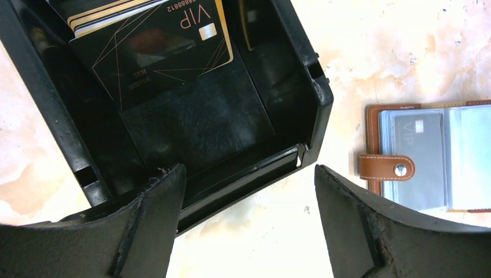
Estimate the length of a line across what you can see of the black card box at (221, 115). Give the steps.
True span: about 13.2 cm
Endpoints: (43, 115), (328, 115)
Apparent span = 328 - 43 = 285 px
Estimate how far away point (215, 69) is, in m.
0.186
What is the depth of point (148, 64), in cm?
15.3
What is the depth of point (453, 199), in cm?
22.6
